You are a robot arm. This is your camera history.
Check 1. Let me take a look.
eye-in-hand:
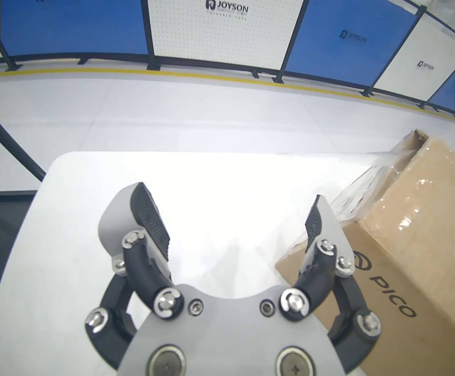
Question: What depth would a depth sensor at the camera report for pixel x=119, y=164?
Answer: 30 centimetres

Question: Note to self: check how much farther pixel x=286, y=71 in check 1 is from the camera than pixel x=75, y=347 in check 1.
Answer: 195 centimetres

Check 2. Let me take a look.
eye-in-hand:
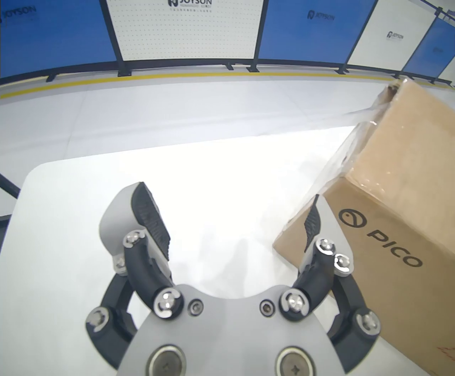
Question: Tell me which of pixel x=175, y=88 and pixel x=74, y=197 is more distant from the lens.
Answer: Pixel x=175, y=88

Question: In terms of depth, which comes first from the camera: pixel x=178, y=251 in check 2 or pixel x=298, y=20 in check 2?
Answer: Pixel x=178, y=251 in check 2

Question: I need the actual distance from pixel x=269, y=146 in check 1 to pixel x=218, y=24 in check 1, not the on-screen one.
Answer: 137 centimetres

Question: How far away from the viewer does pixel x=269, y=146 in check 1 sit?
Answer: 142 centimetres

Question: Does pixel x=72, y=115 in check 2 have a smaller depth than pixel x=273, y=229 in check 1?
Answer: No

